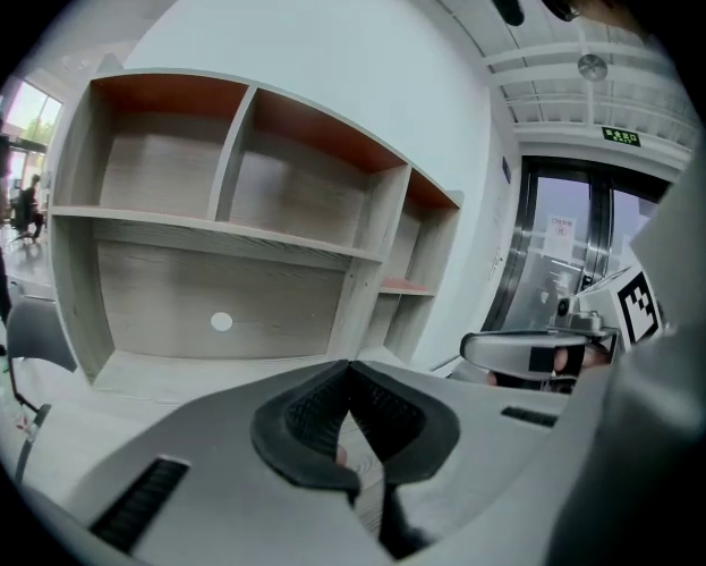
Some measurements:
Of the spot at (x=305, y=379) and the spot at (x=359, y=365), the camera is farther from the spot at (x=359, y=365).
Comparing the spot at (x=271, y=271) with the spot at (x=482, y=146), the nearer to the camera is the spot at (x=271, y=271).
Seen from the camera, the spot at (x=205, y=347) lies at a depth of 0.33 m.
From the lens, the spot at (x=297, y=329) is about 0.45 m away.
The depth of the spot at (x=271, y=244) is 0.33 m.
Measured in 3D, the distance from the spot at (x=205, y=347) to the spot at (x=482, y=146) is 1.51 m.
